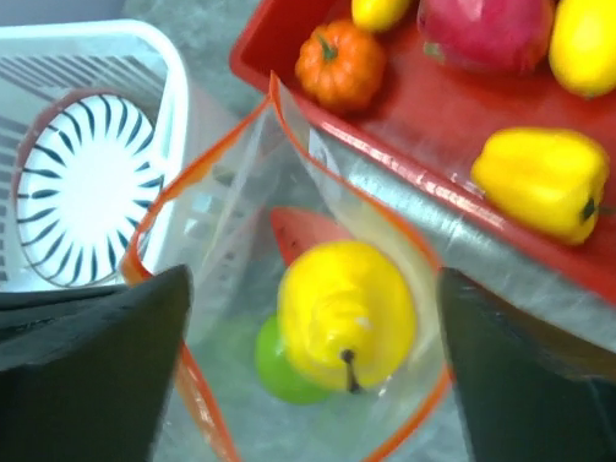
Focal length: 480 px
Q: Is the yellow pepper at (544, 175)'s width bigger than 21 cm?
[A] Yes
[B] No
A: [B]
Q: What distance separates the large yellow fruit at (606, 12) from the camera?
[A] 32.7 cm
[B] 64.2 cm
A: [A]
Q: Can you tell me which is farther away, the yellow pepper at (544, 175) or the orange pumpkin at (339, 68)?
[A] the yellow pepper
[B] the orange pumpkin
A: [B]
